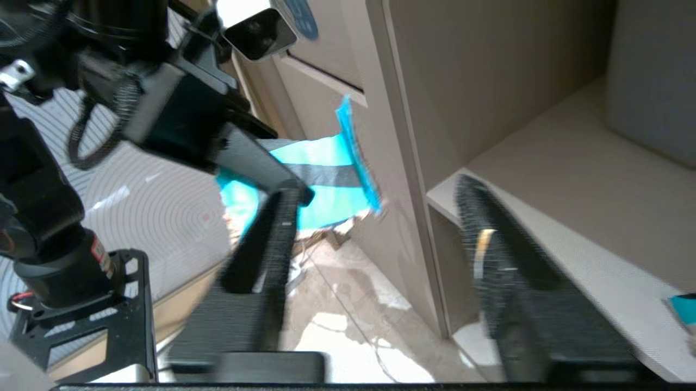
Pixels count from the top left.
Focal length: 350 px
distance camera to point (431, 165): 0.425m
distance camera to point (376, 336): 0.788m
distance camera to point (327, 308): 0.897m
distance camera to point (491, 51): 0.387m
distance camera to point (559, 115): 0.467m
